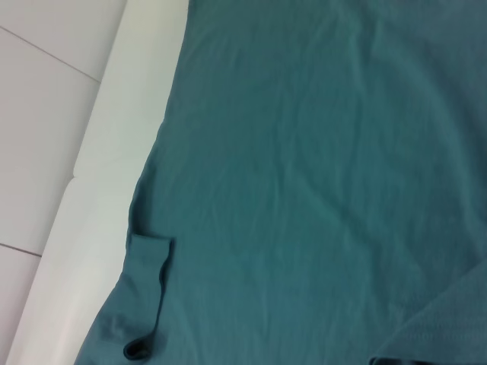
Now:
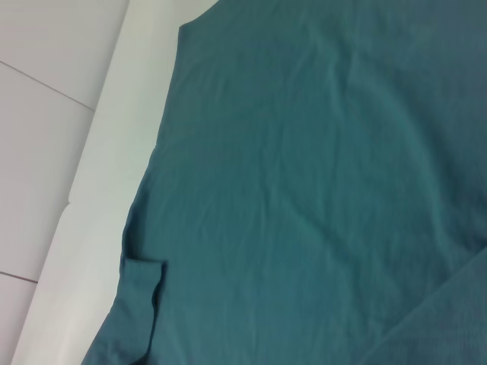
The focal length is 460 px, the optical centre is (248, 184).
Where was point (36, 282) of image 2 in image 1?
[39, 256]
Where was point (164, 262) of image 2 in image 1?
[172, 239]
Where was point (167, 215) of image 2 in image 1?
[175, 191]
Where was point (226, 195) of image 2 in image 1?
[237, 172]
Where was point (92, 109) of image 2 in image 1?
[97, 81]
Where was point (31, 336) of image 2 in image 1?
[35, 309]
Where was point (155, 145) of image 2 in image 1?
[163, 119]
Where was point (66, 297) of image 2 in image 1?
[70, 271]
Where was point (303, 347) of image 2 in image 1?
[318, 330]
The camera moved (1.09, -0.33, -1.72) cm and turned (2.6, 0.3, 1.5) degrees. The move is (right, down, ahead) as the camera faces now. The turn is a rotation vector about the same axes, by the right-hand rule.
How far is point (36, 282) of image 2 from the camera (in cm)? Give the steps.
Same point in image 1: (39, 256)
Lens distortion: small
Corrected for the turn = (39, 256) rotated by (-2.6, -0.3, -1.5) degrees = (37, 283)
Shift in x = 37 − 36 = 1 px, too small to triangulate
Depth by eye ≈ 90.6 cm
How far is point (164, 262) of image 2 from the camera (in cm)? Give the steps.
Same point in image 1: (172, 239)
Lens distortion: small
Corrected for the turn = (172, 239) rotated by (-2.6, -0.3, -1.5) degrees = (171, 262)
Shift in x = 171 − 164 = 7 px, too small to triangulate
Depth by eye ≈ 55.9 cm
